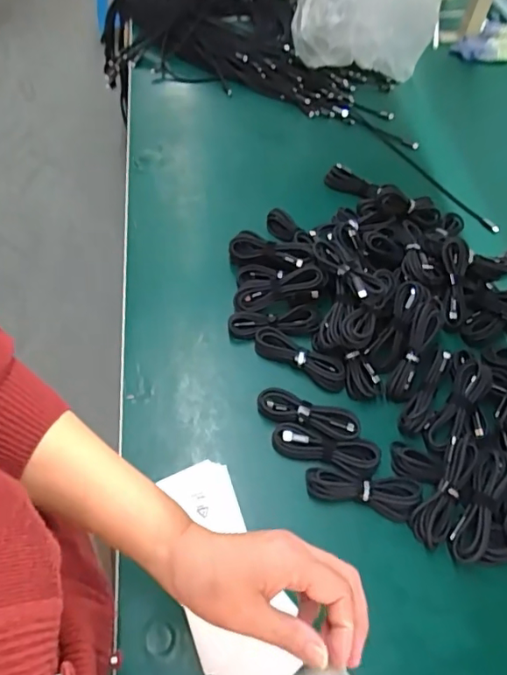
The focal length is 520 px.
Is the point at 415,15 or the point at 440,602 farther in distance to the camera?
the point at 415,15

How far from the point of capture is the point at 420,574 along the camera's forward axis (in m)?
0.511

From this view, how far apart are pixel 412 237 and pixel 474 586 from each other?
0.402m

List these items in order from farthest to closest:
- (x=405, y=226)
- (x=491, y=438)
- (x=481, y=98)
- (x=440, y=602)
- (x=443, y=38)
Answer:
(x=443, y=38), (x=481, y=98), (x=405, y=226), (x=491, y=438), (x=440, y=602)

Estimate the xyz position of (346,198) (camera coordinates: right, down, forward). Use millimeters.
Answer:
(138, -209, 764)

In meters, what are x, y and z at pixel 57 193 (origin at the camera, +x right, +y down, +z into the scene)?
(-0.744, -0.548, 1.930)

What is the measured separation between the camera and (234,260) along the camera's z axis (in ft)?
2.210

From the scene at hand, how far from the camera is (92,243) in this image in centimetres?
194.5

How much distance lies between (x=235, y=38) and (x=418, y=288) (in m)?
0.575

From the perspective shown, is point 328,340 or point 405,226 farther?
point 405,226

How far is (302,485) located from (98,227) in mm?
1621

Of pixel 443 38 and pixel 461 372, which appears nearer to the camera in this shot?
pixel 461 372

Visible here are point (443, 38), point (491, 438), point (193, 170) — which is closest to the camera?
point (491, 438)

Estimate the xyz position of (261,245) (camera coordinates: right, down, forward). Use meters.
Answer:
(0.010, -0.119, 0.659)

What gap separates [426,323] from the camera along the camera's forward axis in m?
0.594

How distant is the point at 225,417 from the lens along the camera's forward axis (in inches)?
22.86

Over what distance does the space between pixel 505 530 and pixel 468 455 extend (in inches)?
2.93

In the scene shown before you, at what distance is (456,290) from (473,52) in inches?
24.66

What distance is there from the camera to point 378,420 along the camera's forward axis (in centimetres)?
59.7

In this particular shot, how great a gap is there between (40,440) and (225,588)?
149mm

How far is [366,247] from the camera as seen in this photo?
666 millimetres

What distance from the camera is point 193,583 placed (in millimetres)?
335

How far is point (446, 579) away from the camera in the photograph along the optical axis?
51.0 centimetres
